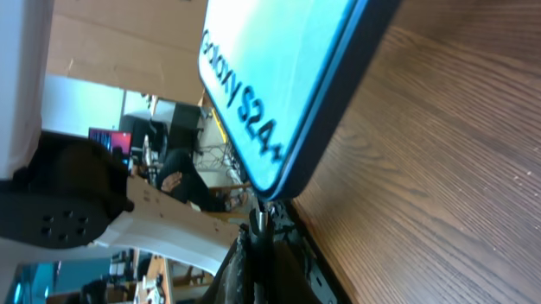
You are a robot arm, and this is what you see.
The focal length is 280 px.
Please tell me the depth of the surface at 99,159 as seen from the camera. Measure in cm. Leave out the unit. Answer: 27.2
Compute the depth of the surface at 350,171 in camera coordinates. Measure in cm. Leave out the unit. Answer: 44.6
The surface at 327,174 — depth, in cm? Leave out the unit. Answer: 48.9
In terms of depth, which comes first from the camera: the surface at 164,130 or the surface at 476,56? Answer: surface at 476,56
